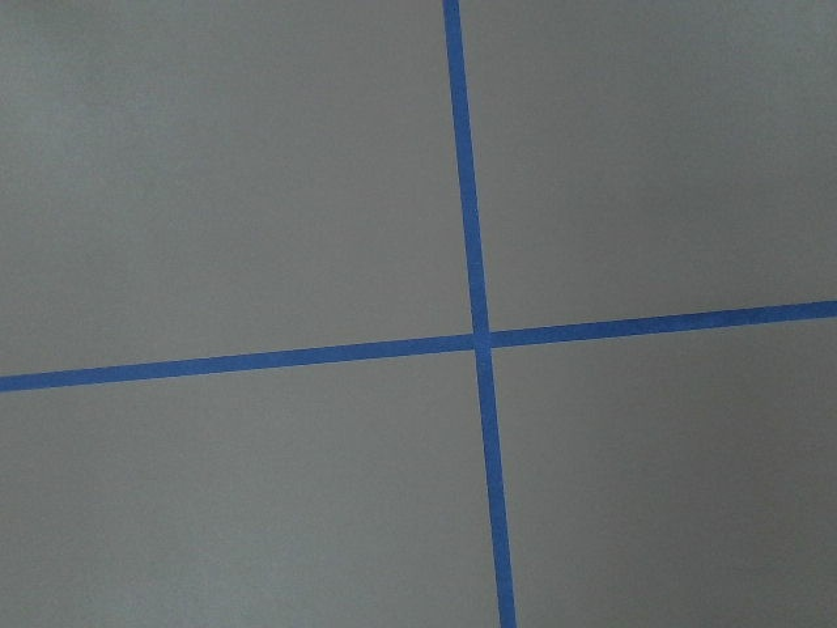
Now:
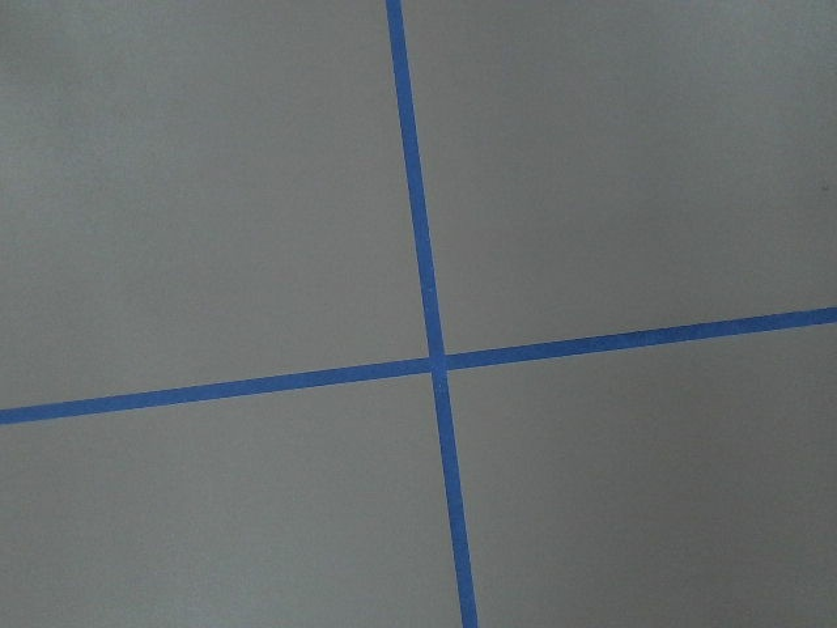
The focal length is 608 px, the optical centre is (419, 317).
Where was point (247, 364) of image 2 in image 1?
[282, 335]
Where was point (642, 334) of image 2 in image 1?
[700, 316]
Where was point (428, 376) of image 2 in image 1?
[471, 353]
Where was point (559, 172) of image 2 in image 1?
[617, 142]
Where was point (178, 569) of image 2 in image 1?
[205, 545]
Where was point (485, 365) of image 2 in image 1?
[532, 344]
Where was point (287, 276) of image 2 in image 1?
[326, 244]
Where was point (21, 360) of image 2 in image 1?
[47, 323]
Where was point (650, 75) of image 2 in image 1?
[719, 41]
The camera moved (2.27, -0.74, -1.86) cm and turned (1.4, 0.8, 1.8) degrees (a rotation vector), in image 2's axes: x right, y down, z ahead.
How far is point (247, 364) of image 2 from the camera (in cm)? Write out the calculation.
Match in image 1: (282, 335)
Lens distortion: small
Without the rotation = (282, 335) rotated by (-1.4, -0.8, -1.8) degrees = (274, 354)
Parallax in x = 274 - 247 = 27 px
Pixels from centre = 274 - 419 = -145 px
Depth = (focal length × move right - pixels from centre × move ahead) / parallax = (608 × 2.27 - (-145) × (-1.86)) / 27 = (1380.16 - 269.7) / 27 = 1110.46 / 27 = 41.1 cm
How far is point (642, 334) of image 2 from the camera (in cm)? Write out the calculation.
Match in image 1: (700, 316)
Lens distortion: small
Without the rotation = (700, 316) rotated by (-1.4, -0.8, -1.8) degrees = (690, 322)
Parallax in x = 690 - 642 = 48 px
Pixels from centre = 690 - 419 = 271 px
Depth = (focal length × move right - pixels from centre × move ahead) / parallax = (608 × 2.27 - 271 × (-1.86)) / 48 = (1380.16 - (-504.06)) / 48 = 1884.22 / 48 = 39.3 cm
